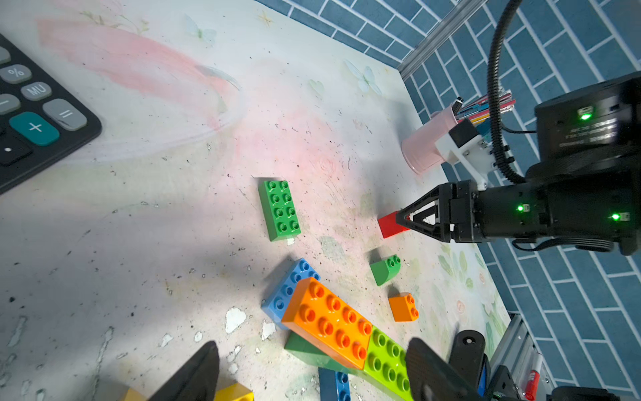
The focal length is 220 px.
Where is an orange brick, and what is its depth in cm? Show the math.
Position in the image: (401, 304)
Edge pixels: (392, 311), (415, 304)
Apparent span = sqrt((415 - 392)^2 + (311 - 304)^2) = 24 px
Actual span: about 3.3 cm
Depth = focal length * actual span / apparent span = 220 * 3.3 / 24 = 30.2 cm
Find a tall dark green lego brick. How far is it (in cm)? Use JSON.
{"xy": [301, 348], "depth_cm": 20.4}
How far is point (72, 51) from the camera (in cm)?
20.9
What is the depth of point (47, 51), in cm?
19.8
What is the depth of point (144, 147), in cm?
21.6
